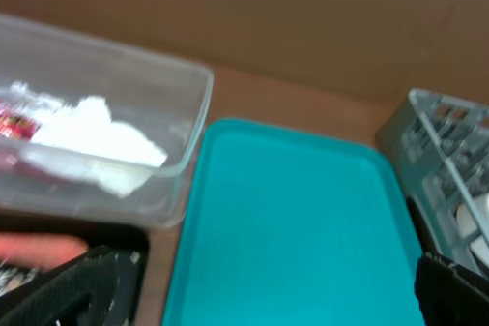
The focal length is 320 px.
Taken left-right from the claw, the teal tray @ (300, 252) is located four centimetres right.
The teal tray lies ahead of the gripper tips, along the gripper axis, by twenty-one centimetres.
